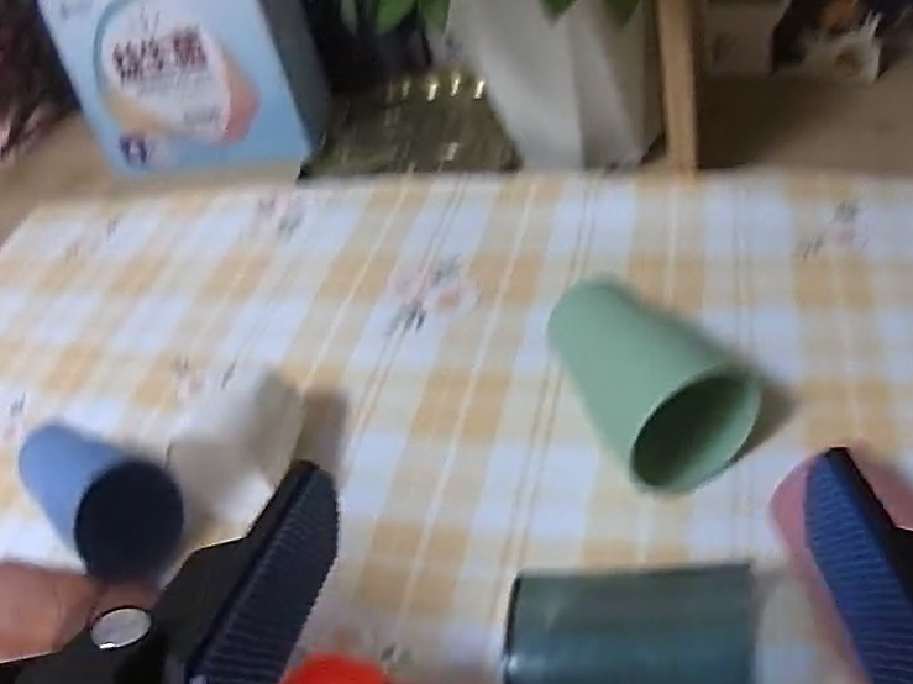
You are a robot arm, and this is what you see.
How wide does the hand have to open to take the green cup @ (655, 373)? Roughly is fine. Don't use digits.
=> seven centimetres
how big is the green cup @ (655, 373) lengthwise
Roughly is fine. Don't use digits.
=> twelve centimetres
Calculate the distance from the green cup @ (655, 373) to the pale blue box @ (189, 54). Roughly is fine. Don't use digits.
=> fifty-six centimetres
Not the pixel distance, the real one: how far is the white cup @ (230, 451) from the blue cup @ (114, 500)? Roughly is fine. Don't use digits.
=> eight centimetres
